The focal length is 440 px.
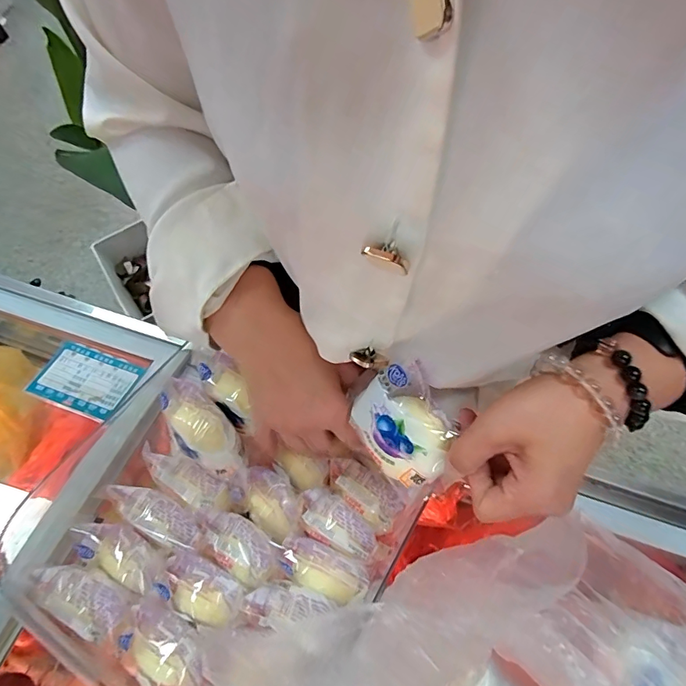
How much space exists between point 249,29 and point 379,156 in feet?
0.23

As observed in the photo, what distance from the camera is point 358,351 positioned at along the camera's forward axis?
0.27m

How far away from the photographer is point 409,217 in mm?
183

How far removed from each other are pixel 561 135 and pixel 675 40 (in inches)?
1.42

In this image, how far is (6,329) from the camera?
0.72m

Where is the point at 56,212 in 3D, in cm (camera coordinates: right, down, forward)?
(-106.0, -48.2, 162.3)

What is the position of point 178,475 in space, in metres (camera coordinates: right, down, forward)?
(-0.143, 0.116, 0.383)

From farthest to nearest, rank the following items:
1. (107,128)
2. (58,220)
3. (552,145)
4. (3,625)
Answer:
(58,220)
(3,625)
(107,128)
(552,145)

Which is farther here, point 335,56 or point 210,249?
point 210,249

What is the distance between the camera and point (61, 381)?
20.08 inches

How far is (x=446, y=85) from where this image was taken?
145mm

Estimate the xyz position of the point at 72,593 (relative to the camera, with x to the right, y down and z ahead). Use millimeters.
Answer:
(-204, 189, 331)

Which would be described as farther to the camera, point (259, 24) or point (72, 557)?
point (72, 557)

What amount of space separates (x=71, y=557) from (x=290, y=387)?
0.30 metres

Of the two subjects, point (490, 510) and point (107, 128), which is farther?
point (107, 128)

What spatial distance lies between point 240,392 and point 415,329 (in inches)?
7.11

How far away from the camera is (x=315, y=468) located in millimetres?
405

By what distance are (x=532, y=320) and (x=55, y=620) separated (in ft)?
1.27

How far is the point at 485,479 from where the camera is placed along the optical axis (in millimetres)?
271

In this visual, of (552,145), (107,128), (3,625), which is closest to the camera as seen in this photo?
(552,145)

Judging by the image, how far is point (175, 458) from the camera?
0.39 metres

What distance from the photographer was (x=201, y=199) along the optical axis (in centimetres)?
29.0

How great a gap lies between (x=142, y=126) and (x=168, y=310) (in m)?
0.12
